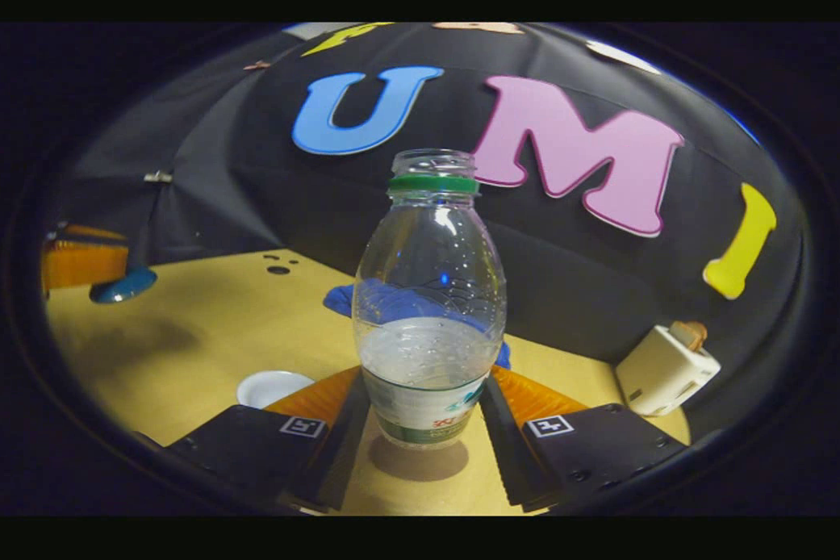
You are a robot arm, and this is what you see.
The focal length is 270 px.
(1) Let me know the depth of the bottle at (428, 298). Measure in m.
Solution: Approximately 0.092 m.
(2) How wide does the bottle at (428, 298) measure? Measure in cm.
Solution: Approximately 6.1 cm.
